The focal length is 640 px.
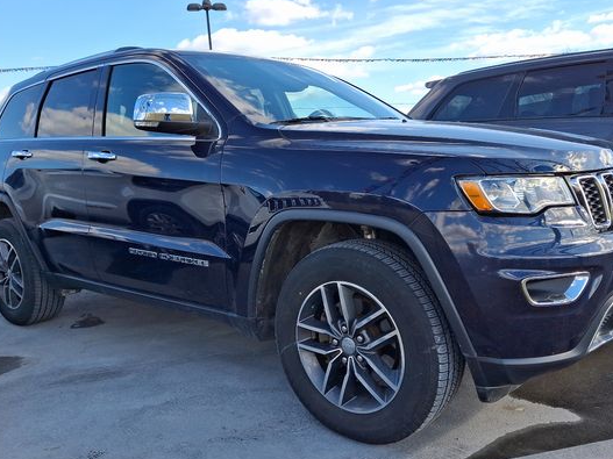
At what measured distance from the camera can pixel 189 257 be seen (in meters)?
3.31

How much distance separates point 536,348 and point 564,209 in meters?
0.55

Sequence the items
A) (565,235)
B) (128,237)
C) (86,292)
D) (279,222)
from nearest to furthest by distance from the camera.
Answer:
(565,235) → (279,222) → (128,237) → (86,292)

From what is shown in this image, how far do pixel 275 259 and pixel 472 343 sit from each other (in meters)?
1.06

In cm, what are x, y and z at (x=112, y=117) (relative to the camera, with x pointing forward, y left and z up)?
(395, 120, 69)

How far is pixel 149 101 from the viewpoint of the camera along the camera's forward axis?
10.6ft

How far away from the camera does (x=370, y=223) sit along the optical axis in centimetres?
261

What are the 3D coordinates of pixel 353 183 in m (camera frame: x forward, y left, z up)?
(2.66, -0.19, 0.19)

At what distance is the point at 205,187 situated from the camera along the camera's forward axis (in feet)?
10.5

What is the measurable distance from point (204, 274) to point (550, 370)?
67.7 inches

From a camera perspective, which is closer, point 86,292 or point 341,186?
point 341,186

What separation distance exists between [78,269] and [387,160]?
2.49 m

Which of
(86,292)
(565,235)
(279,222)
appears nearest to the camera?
(565,235)

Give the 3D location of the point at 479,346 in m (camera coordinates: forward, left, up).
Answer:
(2.44, -0.67, -0.45)

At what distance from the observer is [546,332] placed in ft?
7.81

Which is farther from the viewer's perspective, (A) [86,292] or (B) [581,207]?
(A) [86,292]

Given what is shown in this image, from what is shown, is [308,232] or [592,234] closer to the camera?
[592,234]

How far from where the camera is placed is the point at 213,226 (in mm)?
3186

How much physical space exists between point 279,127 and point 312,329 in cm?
100

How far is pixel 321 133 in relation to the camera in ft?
9.67

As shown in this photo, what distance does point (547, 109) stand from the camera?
17.8 ft

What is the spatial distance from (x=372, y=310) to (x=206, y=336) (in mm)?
2039

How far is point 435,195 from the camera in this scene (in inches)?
96.7
